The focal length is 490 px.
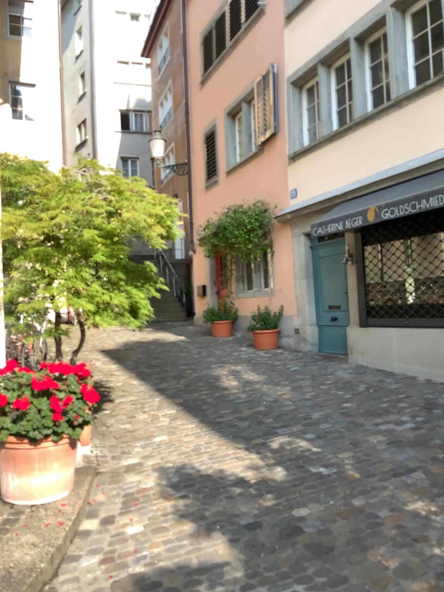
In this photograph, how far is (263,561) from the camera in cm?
240

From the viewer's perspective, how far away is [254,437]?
4289 millimetres

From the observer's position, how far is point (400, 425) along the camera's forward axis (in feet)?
14.2

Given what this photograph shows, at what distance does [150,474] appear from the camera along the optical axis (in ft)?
11.7

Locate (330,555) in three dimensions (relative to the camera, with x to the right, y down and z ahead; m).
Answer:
(0.53, 1.29, 2.43)

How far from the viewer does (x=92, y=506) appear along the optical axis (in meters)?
3.08

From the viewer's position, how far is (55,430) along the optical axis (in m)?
2.92

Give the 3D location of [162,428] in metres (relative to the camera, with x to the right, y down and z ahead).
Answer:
(-0.58, 1.27, 4.67)

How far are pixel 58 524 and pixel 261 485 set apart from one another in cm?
131

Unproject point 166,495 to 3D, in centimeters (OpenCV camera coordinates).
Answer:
(-37, 131, 321)

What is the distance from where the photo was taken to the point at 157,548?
2582mm

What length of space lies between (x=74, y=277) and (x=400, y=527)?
8.61 ft

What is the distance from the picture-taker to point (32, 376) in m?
2.95

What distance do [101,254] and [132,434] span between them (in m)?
1.81

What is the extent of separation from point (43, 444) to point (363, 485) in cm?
203

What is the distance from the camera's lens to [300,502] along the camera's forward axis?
9.88ft
